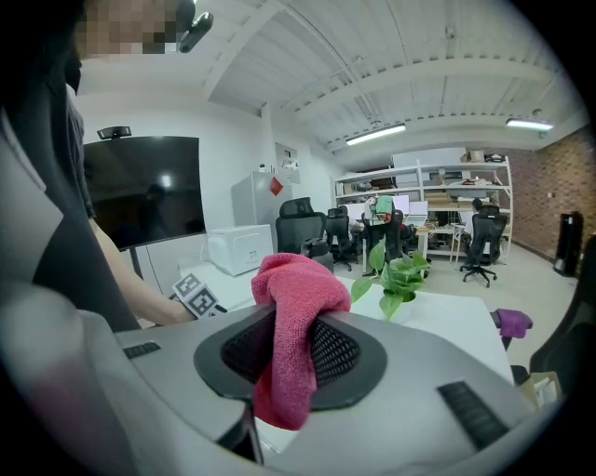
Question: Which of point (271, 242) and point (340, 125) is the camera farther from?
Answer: Point (340, 125)

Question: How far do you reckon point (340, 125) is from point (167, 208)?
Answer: About 3.20 m

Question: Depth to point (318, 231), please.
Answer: About 1.12 m

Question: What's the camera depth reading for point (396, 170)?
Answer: About 2.26 m

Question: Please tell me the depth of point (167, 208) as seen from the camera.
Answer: About 0.70 m

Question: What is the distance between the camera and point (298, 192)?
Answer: About 2.18 m

